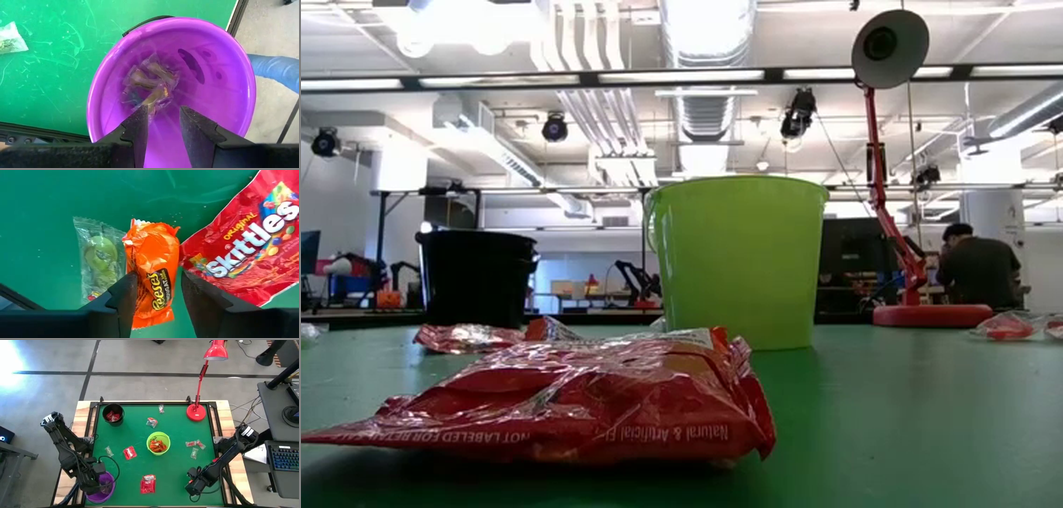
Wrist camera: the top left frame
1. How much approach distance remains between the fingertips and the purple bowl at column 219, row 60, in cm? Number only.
7.0
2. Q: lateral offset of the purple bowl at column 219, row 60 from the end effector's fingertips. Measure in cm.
6.6 to the right
